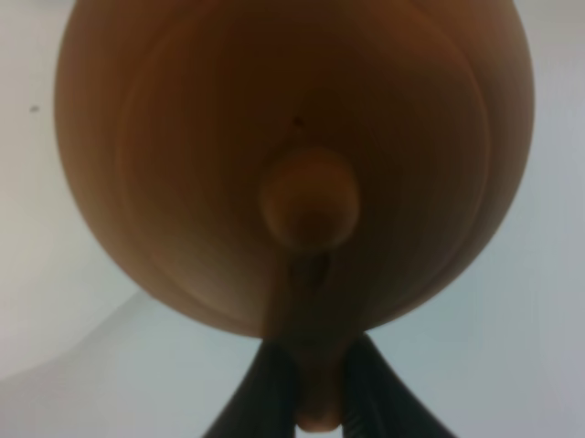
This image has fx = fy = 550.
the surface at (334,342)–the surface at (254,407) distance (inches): 1.1
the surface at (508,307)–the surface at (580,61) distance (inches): 4.6
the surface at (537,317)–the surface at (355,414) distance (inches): 8.0
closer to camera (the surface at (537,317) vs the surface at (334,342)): surface at (334,342)
